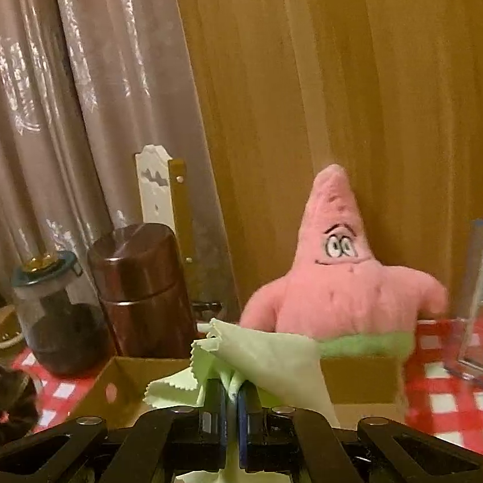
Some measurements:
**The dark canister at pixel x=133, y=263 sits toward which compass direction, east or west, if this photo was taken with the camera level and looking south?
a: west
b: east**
b

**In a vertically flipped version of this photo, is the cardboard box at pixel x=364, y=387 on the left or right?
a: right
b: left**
a

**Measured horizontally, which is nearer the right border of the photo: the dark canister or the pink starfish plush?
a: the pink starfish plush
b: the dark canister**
a

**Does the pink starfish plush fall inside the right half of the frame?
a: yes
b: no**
a

